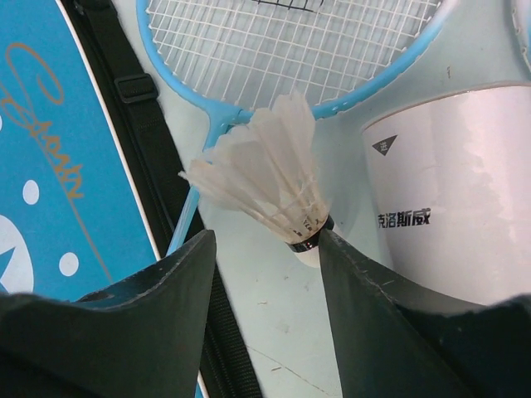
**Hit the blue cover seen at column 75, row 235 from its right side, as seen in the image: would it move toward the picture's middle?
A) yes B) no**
B

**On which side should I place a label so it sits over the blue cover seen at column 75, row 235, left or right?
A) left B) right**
A

